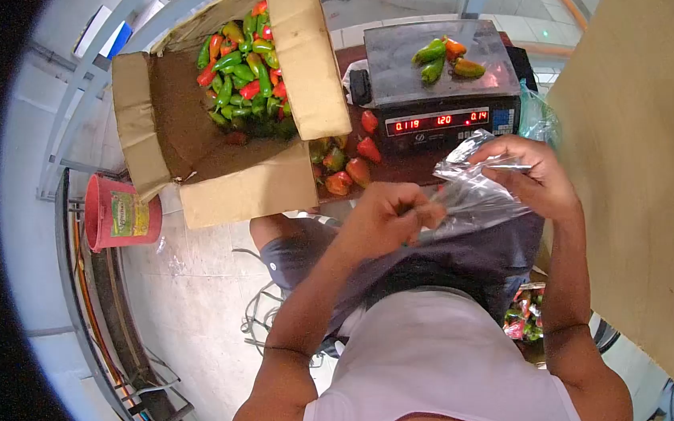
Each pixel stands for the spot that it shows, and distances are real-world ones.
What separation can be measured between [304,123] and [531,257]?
0.51 meters

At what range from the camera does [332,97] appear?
29.8 cm

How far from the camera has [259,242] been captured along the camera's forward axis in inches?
22.50

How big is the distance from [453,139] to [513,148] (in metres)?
0.34

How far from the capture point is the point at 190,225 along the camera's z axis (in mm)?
447

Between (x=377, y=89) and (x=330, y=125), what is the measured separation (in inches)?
8.77

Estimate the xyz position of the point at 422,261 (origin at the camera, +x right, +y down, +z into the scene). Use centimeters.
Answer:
(16.3, 10.1, 45.0)

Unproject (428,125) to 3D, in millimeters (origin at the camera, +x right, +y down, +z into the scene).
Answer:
(198, -187, 488)

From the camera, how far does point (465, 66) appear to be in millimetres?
395

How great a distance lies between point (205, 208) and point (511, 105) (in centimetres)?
68.7

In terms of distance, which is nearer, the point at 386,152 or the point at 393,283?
the point at 393,283

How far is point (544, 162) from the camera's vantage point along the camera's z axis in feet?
0.57

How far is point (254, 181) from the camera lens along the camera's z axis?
1.256 ft

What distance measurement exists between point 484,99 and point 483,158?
0.32 m

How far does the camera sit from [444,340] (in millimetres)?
258

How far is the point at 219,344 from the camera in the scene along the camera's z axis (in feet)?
4.13

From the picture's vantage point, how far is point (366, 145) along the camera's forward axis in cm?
55.3

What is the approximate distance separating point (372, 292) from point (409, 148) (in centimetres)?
32.7

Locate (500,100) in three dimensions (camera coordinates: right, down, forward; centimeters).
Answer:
(35.8, -24.5, 41.8)
